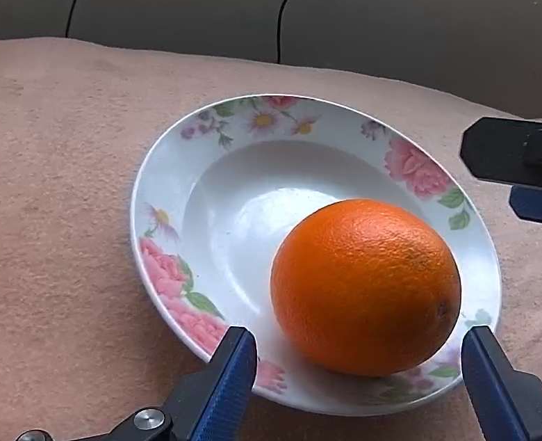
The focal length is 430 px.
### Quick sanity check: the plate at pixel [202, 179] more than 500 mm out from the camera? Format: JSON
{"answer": false}

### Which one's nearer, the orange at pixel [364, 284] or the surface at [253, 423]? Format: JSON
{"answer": "orange at pixel [364, 284]"}

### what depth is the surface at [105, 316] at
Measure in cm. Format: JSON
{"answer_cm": 17}

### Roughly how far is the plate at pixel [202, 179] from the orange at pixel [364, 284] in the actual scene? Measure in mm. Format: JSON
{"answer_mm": 111}

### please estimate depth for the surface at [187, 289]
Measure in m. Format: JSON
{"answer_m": 0.16}

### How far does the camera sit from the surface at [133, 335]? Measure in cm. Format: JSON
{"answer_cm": 16}

